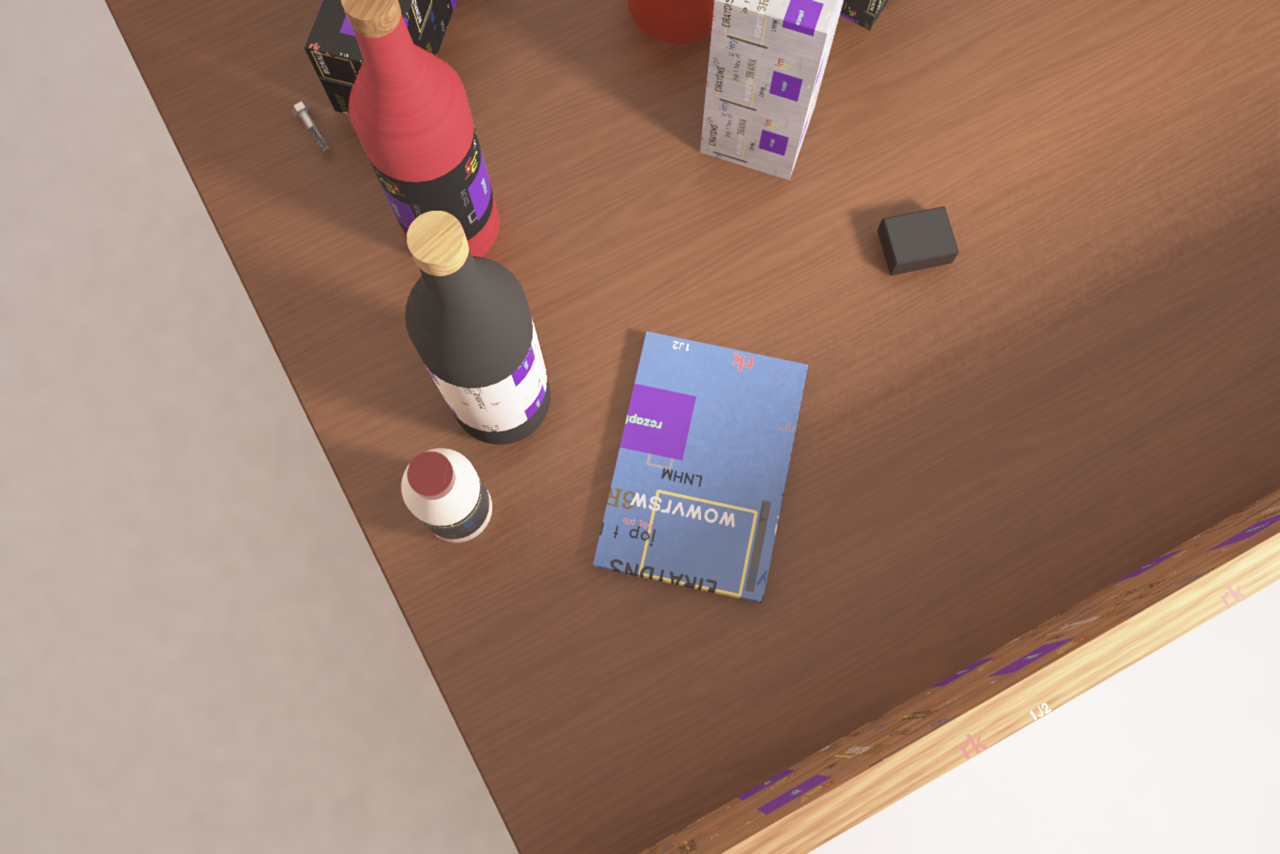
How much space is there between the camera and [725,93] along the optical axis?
874mm

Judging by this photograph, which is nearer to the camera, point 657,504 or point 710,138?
point 657,504

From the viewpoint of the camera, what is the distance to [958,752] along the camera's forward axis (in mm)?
600

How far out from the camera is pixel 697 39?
1.00m

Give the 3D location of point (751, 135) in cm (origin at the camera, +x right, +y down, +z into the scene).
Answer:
(8.5, -22.3, 91.8)

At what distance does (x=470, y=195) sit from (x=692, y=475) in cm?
25.9

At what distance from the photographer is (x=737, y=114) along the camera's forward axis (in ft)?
2.94

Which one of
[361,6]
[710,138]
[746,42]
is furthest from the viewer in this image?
[710,138]

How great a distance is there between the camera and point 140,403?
157.5 centimetres

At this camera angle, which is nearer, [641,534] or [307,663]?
[641,534]

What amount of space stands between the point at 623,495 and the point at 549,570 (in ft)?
0.26

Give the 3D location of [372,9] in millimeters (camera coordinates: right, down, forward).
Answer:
(-148, -231, 664)

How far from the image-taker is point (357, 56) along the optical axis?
89.0cm

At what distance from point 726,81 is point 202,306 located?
39.18 inches

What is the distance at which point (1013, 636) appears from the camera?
2.866 feet

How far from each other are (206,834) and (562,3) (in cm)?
105.1

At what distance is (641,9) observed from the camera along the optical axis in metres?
0.97
